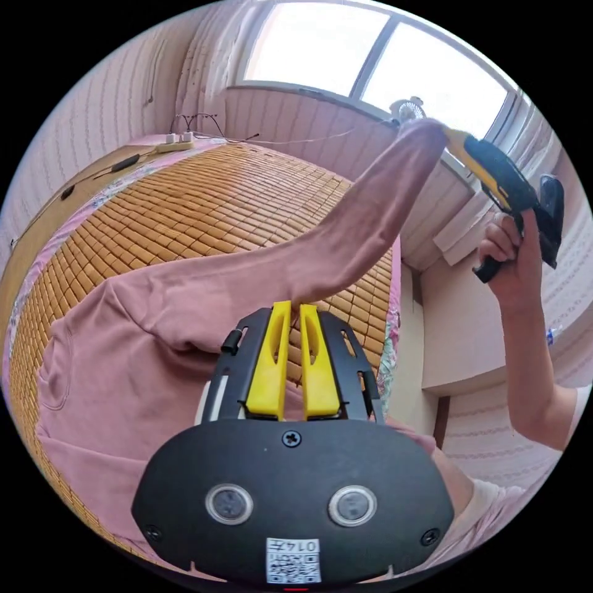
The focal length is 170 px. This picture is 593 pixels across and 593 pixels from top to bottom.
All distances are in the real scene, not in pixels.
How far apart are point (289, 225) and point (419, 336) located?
135.7cm

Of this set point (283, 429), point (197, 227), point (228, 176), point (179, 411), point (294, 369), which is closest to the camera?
point (283, 429)

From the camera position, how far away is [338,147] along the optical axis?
3.169 feet

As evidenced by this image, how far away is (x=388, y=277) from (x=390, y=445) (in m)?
0.439

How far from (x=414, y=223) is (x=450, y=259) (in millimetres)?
424

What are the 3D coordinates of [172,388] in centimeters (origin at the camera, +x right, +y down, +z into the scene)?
(-14.0, 9.4, 14.5)

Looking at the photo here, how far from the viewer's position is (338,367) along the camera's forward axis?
0.247 ft

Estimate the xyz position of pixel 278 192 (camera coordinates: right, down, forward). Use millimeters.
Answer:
(-68, -332, 468)

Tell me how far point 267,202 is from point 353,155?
108.9 centimetres

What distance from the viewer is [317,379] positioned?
71 mm

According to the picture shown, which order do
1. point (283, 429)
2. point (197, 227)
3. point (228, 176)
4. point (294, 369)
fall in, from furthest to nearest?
point (228, 176) → point (197, 227) → point (294, 369) → point (283, 429)

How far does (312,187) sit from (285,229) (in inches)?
11.45

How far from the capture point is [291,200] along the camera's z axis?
0.461 m

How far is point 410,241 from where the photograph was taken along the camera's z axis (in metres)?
1.339

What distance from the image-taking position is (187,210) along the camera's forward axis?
1.120ft

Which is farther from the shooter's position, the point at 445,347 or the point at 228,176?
the point at 445,347

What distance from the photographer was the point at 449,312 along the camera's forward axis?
3.368ft

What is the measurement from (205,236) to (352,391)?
37.8 centimetres

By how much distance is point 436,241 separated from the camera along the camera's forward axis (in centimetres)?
111.6

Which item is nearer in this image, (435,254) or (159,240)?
(159,240)

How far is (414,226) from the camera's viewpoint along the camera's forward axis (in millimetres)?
1214

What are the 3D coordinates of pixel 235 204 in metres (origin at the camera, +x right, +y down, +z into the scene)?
(-0.169, -0.250, 0.393)

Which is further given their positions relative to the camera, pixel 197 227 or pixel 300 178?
pixel 300 178
